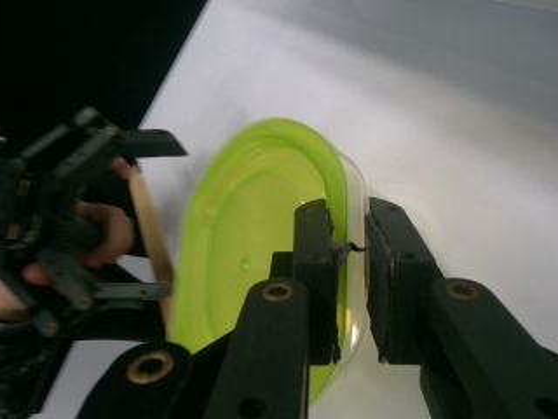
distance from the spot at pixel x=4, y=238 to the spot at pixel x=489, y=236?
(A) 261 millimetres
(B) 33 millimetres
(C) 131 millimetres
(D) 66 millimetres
A
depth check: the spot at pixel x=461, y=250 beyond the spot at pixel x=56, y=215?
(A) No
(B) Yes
A
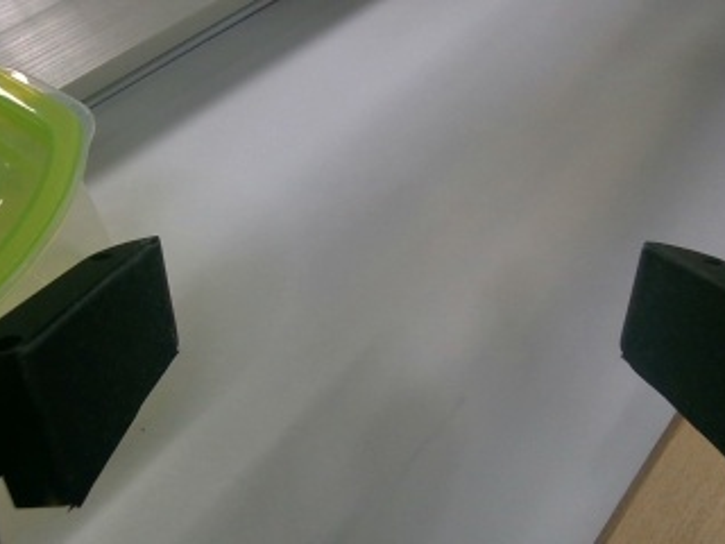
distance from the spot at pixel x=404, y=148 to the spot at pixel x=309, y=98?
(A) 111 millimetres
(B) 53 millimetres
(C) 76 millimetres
B
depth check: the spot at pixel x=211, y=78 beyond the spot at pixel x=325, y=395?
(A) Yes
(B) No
A
